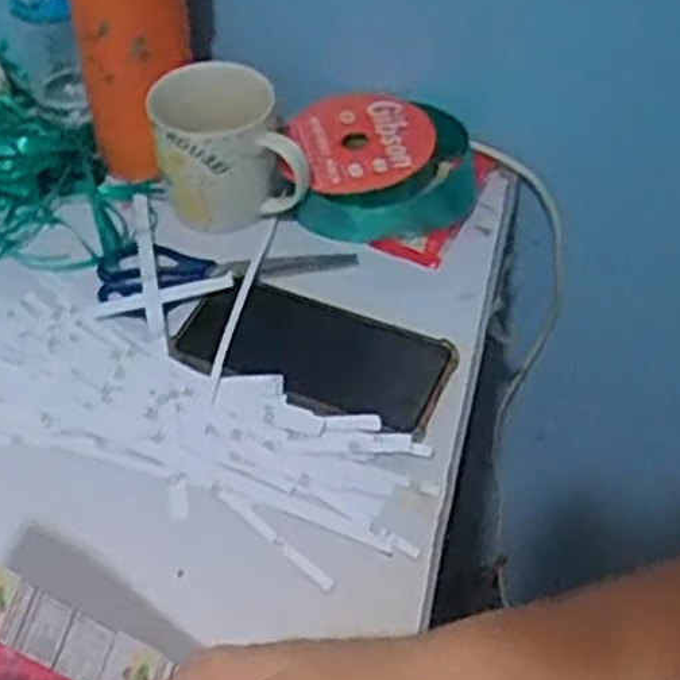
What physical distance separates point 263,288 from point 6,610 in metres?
0.325

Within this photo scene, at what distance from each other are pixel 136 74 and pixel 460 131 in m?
0.234

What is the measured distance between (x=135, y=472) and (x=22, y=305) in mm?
159

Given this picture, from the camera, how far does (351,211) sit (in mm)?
686

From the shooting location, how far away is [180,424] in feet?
1.891

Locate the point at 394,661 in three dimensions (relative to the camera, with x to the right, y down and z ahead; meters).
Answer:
(0.019, 0.114, 0.346)

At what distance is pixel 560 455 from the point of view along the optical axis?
1002 millimetres

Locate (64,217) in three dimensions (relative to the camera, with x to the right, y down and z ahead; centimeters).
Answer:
(-20.0, -8.8, 71.0)

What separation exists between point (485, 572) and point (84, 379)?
67.7 cm

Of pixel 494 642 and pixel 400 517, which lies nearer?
pixel 494 642

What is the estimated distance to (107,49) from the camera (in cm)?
67.3

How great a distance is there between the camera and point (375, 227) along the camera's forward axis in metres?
0.692

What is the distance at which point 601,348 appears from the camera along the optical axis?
0.858 metres

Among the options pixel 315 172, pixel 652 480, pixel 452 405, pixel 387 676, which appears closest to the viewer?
pixel 387 676

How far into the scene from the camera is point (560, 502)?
1.051 m

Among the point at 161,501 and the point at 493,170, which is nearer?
the point at 161,501

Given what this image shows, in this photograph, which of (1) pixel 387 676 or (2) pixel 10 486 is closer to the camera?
(1) pixel 387 676

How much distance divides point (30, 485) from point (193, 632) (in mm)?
133

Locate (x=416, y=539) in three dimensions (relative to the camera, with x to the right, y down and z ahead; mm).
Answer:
(41, 108, 532)

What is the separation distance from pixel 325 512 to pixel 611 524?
0.602 meters

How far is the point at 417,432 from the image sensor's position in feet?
1.882

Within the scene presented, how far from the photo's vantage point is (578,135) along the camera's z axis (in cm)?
68.1

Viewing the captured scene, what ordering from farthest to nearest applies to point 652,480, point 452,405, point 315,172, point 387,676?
point 652,480, point 315,172, point 452,405, point 387,676
